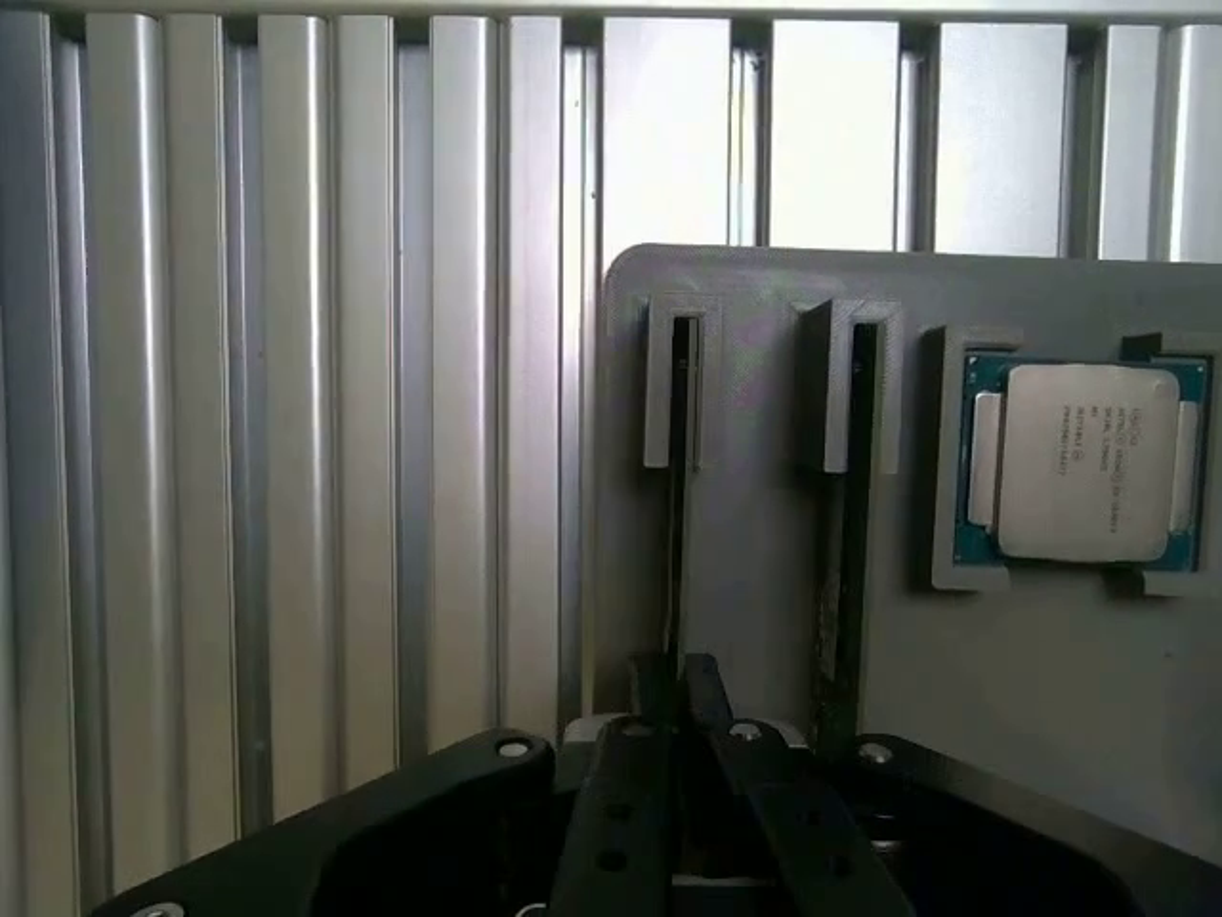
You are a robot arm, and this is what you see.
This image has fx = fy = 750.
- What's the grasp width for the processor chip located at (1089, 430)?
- ~3.8 cm
